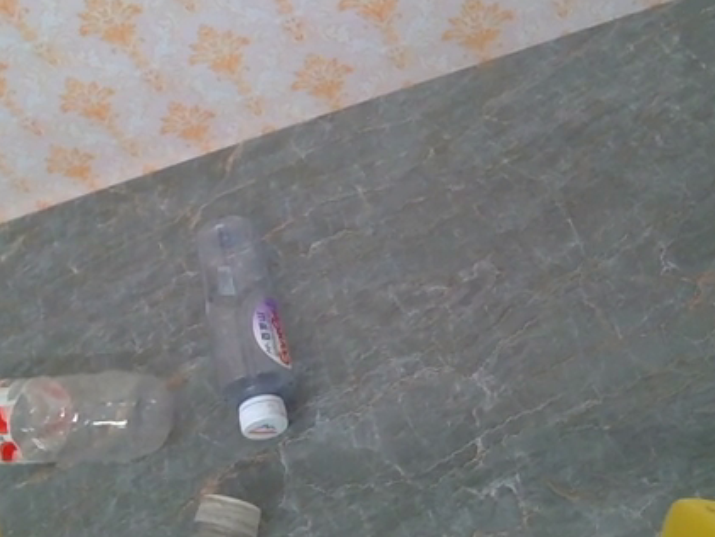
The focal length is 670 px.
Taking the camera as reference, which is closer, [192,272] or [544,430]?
[544,430]

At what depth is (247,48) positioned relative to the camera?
581mm

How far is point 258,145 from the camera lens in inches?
25.43

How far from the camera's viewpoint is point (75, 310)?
0.615 metres

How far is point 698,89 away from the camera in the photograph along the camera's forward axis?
50.3 centimetres

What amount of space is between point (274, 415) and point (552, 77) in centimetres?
35.7

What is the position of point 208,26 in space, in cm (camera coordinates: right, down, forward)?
(-12.7, -20.5, 56.0)

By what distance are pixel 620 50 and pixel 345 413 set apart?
367mm

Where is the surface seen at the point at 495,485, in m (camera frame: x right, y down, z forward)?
(0.083, 0.132, 0.404)

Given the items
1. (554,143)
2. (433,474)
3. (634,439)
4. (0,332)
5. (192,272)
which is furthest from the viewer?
(0,332)

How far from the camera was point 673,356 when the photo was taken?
0.409 meters

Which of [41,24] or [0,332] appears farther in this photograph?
[0,332]

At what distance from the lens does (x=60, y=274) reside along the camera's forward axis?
0.651m

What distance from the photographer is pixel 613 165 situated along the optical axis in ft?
1.621

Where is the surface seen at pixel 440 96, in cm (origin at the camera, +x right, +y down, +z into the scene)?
(7.3, -15.2, 59.4)

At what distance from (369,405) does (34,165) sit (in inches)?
18.17

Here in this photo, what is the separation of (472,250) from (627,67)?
0.655 ft

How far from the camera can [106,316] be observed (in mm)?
597

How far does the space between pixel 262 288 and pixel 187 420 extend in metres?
0.120

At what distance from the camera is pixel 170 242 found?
61.9 cm

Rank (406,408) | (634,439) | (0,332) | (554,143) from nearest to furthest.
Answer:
(634,439)
(406,408)
(554,143)
(0,332)

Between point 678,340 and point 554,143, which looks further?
point 554,143

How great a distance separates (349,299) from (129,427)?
18.6 centimetres
